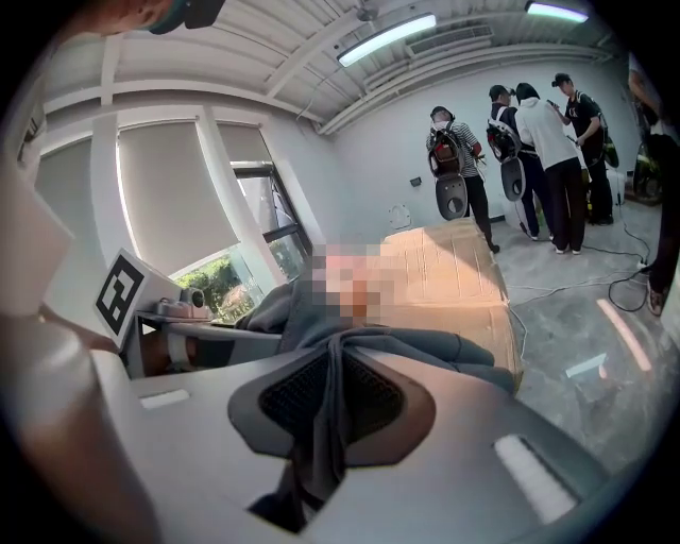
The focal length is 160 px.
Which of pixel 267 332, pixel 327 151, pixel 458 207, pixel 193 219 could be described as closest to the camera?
pixel 267 332

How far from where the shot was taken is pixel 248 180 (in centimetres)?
160.9

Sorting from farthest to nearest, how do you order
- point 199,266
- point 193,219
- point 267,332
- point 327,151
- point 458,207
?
point 327,151 > point 458,207 > point 199,266 > point 193,219 > point 267,332

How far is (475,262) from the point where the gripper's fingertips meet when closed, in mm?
667

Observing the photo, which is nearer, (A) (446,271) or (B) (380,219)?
(A) (446,271)

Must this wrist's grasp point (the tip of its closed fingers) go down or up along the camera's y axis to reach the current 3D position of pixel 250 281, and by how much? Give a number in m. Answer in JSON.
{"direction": "down", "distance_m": 0.073}

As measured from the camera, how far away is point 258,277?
1443 millimetres

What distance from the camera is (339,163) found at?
266.2cm

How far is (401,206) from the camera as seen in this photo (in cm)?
239.8

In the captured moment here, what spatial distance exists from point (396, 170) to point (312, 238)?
188.7 centimetres

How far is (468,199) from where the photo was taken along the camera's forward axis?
4.049 ft

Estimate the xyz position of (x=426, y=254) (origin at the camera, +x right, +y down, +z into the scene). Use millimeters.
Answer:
(389, -63, 655)

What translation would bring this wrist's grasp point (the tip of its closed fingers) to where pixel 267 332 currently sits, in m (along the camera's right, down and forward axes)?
(-0.051, -0.002, 0.013)

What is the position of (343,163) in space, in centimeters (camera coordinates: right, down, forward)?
(10.2, -199.7, 271.7)

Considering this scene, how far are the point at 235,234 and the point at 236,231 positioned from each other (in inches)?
1.17

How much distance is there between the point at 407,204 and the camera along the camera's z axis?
8.438ft

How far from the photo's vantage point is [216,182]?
112.2 centimetres

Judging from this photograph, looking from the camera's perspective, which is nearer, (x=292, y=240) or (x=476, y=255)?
(x=476, y=255)

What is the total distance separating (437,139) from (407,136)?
1.427 m

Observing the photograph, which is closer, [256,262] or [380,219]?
[256,262]

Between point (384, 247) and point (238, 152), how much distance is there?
1.845 meters

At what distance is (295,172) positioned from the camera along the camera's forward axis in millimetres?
1730

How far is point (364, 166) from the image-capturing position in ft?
8.508

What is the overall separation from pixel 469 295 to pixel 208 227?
66.99 inches

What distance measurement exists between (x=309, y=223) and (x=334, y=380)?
1.974 meters

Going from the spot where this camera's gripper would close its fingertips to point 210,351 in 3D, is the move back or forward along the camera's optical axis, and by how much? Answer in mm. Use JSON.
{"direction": "back", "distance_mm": 24}

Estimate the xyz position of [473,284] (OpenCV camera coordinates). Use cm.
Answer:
(50.0, 5.8, 49.1)
